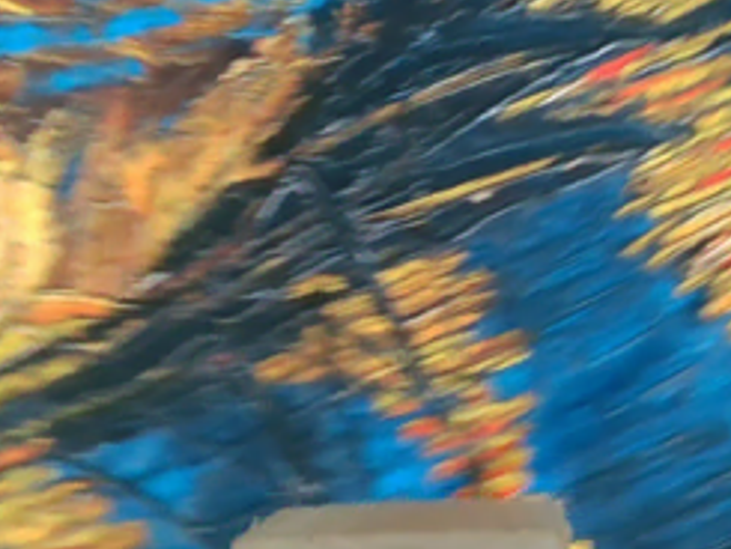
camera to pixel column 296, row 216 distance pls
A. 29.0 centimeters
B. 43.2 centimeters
B
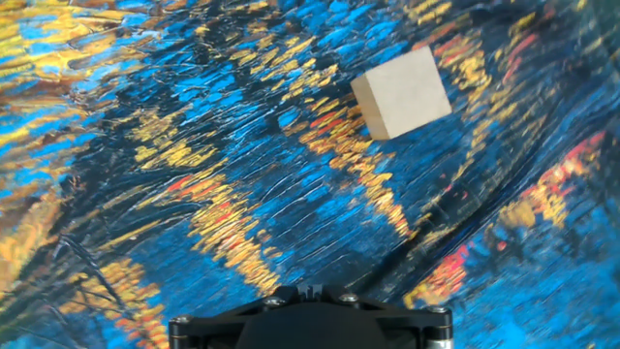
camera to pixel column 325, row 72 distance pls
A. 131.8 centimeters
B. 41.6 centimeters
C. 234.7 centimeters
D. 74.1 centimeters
B
